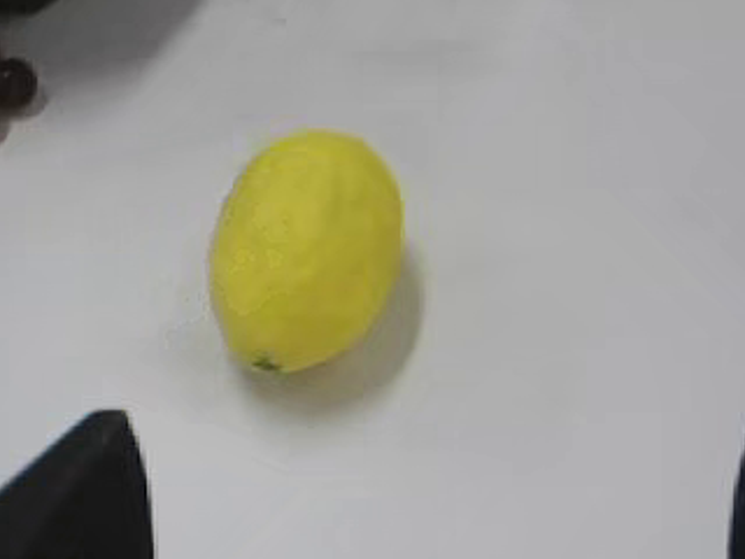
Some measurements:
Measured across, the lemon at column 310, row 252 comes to 5.8 centimetres.
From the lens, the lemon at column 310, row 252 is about 32.6 centimetres away.
